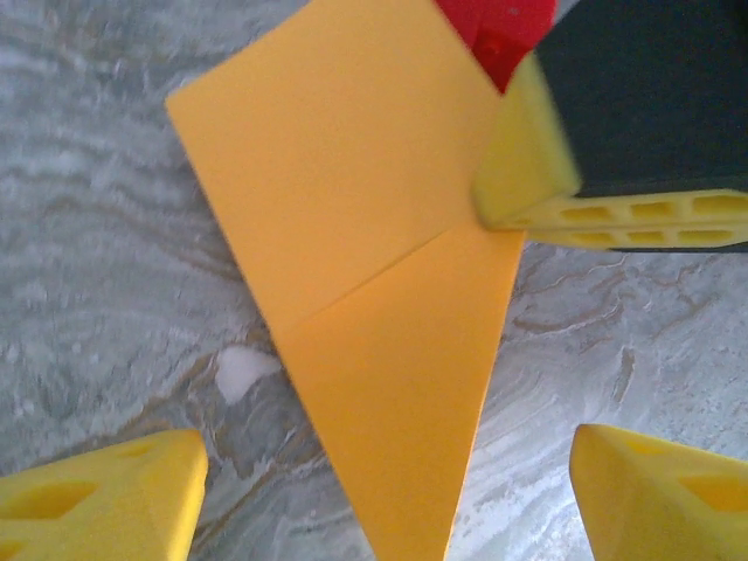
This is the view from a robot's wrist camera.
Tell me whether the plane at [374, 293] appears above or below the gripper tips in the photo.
above
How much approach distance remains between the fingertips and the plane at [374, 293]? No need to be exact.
5 centimeters
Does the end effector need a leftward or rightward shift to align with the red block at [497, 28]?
right
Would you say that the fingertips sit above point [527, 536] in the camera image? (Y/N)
Y
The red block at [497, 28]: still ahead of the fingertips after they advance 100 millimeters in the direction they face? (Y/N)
Y
